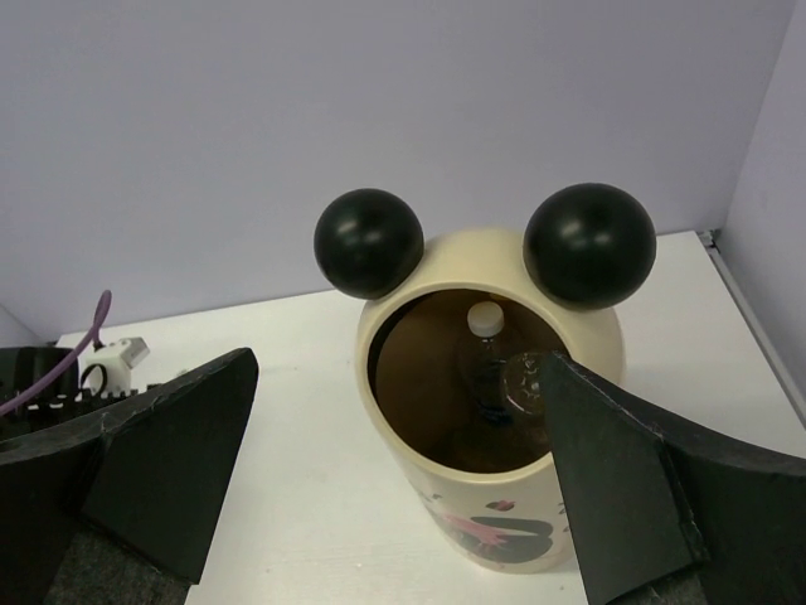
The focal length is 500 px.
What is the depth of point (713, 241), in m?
0.731
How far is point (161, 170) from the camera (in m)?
0.642
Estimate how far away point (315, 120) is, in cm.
58.9
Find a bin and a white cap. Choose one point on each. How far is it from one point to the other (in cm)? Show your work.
Bin: at (503, 511), depth ≈ 34.7 cm
White cap: at (481, 319), depth ≈ 42.5 cm
Offset across the image ≈ 13.2 cm
Depth offset = 42.5 - 34.7 = 7.8 cm
Straight-line distance = √(offset across the image² + depth offset²) = √(13.2² + 7.8²) = 15.3 cm
